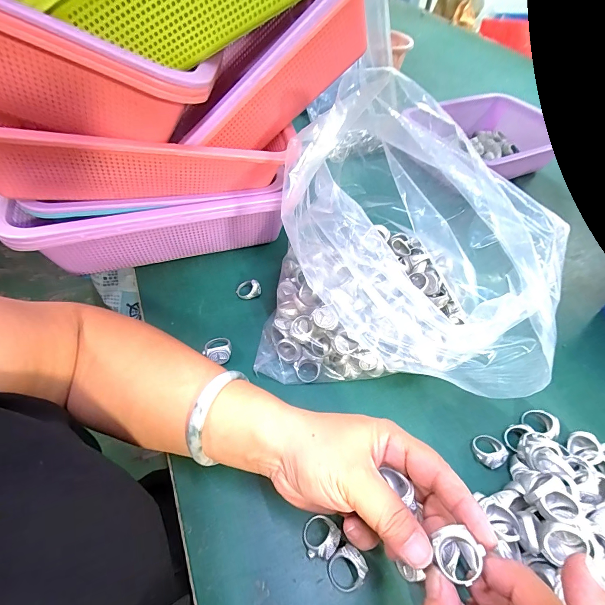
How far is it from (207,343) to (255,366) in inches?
2.21

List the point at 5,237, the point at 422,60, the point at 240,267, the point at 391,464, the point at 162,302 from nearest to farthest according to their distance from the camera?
the point at 391,464, the point at 5,237, the point at 162,302, the point at 240,267, the point at 422,60

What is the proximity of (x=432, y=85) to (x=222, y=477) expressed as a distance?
110.5 centimetres

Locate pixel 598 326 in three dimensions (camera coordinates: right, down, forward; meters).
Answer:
(0.350, 0.029, 0.396)

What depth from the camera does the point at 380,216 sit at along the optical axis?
1.254 ft

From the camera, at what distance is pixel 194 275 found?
15.35 inches

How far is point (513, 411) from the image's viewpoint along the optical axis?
0.32 meters

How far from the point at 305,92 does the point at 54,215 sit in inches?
10.68

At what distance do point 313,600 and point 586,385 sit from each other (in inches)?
12.96

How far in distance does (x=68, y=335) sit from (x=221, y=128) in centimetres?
21.2

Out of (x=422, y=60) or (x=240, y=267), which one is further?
(x=422, y=60)

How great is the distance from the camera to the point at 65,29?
19.1 centimetres

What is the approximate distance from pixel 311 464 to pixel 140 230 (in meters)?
0.26

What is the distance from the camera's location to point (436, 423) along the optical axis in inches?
12.10

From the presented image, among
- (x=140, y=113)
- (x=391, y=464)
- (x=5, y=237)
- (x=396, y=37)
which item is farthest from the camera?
(x=396, y=37)

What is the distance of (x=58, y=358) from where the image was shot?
23.2cm

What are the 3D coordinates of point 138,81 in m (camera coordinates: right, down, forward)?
(-0.108, -0.146, 0.221)

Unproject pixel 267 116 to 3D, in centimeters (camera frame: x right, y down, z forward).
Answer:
(-3.5, -18.3, 33.0)

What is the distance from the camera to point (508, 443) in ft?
0.97

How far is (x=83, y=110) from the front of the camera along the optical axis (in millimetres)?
246

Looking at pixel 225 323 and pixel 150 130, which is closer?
pixel 150 130

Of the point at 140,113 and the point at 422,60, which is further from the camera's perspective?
the point at 422,60

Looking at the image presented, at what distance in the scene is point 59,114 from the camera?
24.4 cm
